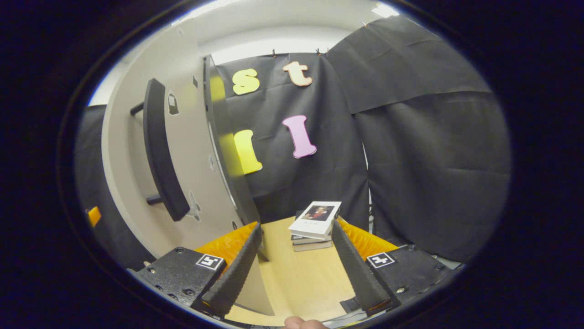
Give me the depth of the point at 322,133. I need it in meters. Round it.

0.95 metres

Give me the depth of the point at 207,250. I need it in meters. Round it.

0.08 metres

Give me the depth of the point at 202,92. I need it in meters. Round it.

0.33 metres

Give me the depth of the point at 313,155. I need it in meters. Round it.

0.95 metres

